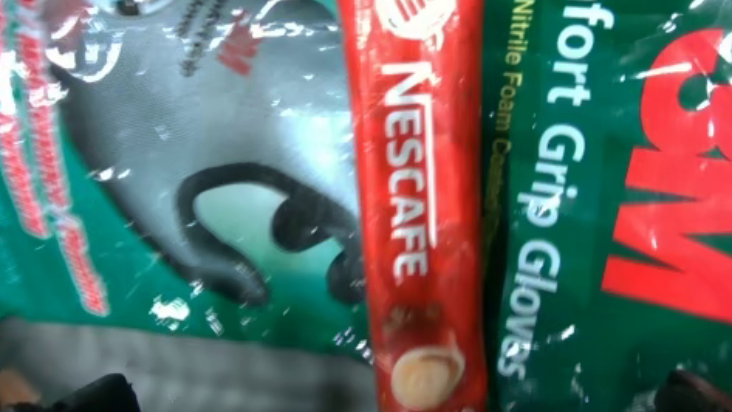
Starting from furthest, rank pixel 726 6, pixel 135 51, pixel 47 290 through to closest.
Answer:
pixel 47 290 > pixel 135 51 > pixel 726 6

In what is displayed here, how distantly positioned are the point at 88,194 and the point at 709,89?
0.153m

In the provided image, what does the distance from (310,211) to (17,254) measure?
9.3 cm

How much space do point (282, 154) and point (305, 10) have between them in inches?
1.34

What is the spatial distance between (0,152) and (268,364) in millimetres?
99

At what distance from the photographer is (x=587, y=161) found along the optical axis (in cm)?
10.8

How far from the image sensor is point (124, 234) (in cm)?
14.4

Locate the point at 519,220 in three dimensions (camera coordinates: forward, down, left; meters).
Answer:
(0.116, 0.003, -0.036)

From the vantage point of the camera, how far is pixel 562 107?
0.107 metres

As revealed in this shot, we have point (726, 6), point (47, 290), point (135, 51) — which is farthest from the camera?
point (47, 290)

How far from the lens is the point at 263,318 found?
0.149 metres

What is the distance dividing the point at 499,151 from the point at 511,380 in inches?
2.34

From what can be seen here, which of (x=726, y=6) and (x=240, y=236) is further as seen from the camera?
(x=240, y=236)

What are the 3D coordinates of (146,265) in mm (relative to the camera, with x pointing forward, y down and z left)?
(147, 17, 62)

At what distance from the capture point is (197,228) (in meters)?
0.140

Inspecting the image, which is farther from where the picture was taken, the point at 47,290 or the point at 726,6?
the point at 47,290

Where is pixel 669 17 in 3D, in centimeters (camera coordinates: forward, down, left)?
(9.7, -3.8, -6.1)

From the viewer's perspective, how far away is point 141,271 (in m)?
0.148

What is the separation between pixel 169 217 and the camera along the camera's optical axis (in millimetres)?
140

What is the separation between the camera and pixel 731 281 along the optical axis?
10.4 cm

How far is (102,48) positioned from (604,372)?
0.147 metres

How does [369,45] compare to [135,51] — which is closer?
[369,45]

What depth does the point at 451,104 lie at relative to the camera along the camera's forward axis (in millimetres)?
97
